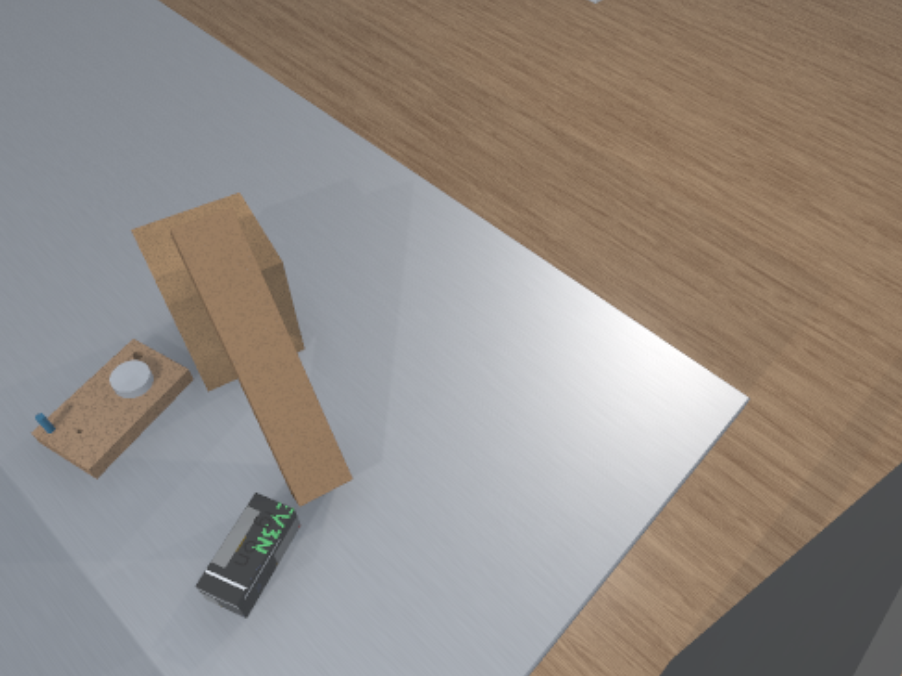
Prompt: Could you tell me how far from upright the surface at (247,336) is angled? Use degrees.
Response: Approximately 47°.

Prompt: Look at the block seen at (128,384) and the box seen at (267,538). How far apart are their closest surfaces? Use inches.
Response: Approximately 6.0 inches.

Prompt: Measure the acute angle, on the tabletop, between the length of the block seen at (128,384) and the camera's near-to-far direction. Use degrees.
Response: Approximately 29°.

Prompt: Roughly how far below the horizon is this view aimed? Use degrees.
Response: Approximately 53°.

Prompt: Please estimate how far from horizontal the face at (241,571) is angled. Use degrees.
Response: Approximately 1°.

